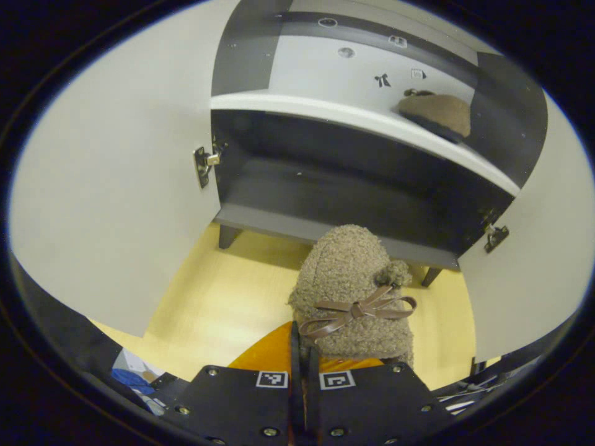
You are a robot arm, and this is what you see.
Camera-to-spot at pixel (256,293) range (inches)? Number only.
9.6
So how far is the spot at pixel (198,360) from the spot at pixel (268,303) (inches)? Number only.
5.3
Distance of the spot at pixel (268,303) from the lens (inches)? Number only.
9.3
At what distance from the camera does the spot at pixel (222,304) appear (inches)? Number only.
8.9
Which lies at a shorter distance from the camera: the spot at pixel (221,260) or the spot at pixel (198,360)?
spot at pixel (198,360)
